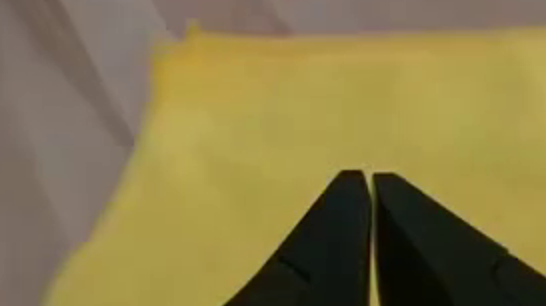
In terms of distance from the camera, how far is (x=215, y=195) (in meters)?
0.264

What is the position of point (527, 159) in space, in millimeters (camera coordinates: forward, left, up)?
(207, -83, -2)

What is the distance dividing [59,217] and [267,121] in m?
0.105

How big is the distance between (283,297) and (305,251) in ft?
0.036

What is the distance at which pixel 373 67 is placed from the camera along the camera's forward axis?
25.8 centimetres

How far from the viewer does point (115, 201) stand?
11.39 inches

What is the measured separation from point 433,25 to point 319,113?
0.058m

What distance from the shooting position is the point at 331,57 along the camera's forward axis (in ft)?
0.889

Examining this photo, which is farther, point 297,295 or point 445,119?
point 445,119

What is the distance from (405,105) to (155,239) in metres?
0.112

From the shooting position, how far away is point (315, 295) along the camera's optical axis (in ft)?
0.218

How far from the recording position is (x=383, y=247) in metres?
0.093

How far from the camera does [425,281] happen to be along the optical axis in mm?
77

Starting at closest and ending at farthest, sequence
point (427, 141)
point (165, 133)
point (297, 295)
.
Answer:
point (297, 295) → point (427, 141) → point (165, 133)

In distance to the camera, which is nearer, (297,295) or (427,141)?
(297,295)

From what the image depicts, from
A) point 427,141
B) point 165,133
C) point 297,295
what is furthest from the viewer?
point 165,133

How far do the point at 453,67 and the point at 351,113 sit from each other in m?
0.043

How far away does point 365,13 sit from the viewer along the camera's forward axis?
276mm

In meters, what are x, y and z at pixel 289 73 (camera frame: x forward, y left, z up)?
(0.277, -0.007, 0.034)

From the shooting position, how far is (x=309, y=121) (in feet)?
0.852

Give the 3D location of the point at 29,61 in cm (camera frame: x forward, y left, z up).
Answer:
(38.0, 13.8, 5.3)

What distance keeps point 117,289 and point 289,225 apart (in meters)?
0.075
